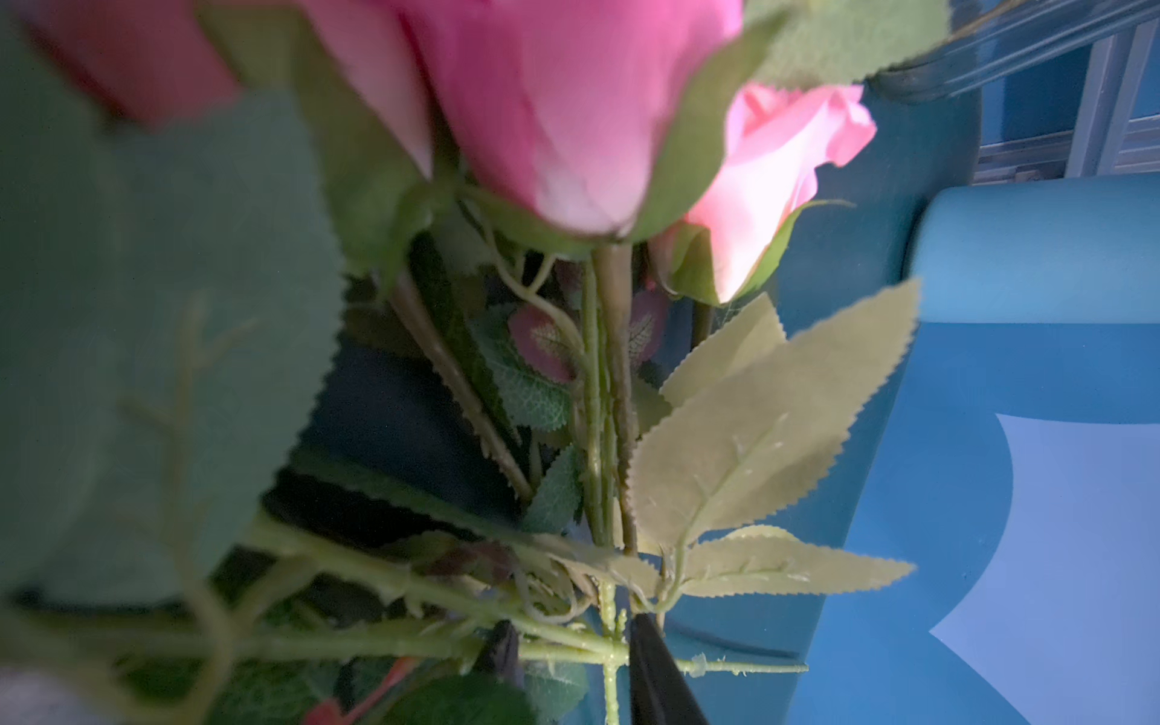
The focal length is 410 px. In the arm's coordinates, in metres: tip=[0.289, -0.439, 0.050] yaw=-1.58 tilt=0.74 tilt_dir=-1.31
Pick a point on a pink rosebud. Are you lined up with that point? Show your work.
Pink rosebud: pixel (807, 129)
Where the gripper would land, going straight down: (573, 619)
Gap right in the image ≈ 0.049 m
Gap up in the image ≈ 0.099 m
Image right, in the arm's axes = (cos(yaw), sin(yaw)) = (cos(-1.58), sin(-1.58)) = (-0.009, -1.000)
Image up, in the arm's axes = (-sin(yaw), cos(yaw)) = (1.000, -0.009)
Move = gap right · image right + gap up · image up = 0.049 · (-0.009, -1.000) + 0.099 · (1.000, -0.009) = (0.099, -0.050) m
Goal = tip + move = (0.289, -0.439) + (0.099, -0.050) = (0.388, -0.489) m
Distance to move = √(0.099² + (-0.050)²) = 0.111 m
Lined up (within 0.02 m)? 0.111 ≥ 0.02, so no
